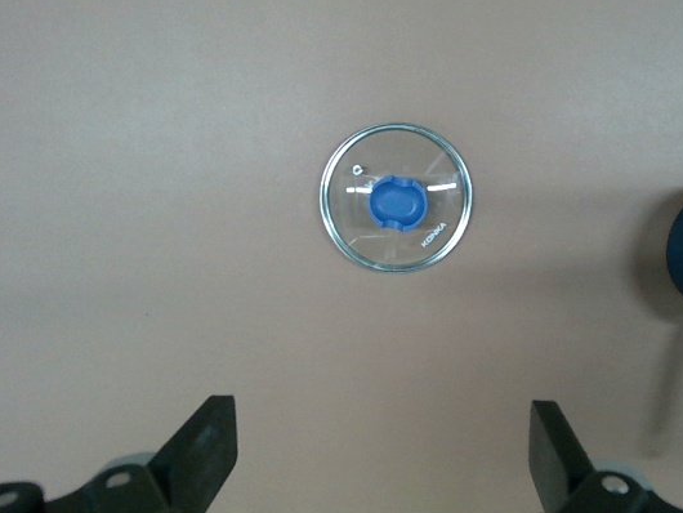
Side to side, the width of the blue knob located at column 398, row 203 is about 6.0 cm.
